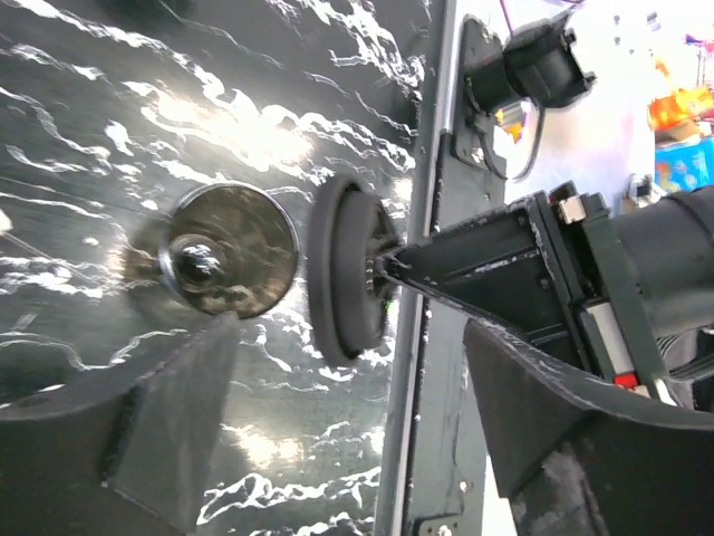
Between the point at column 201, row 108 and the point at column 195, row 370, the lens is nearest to the point at column 195, row 370.
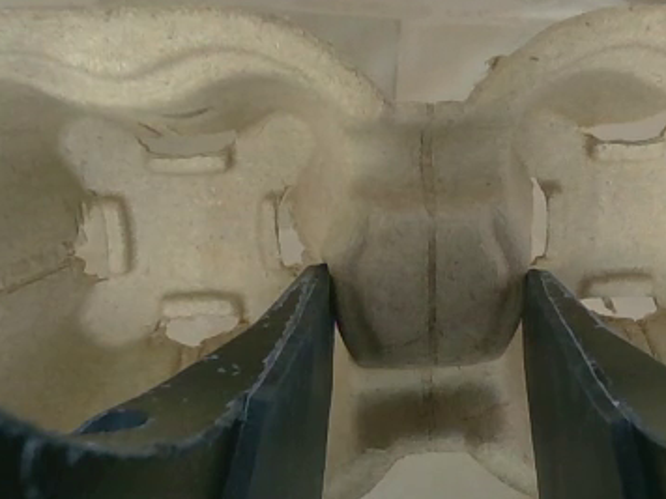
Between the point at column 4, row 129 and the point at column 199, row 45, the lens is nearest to the point at column 199, row 45.
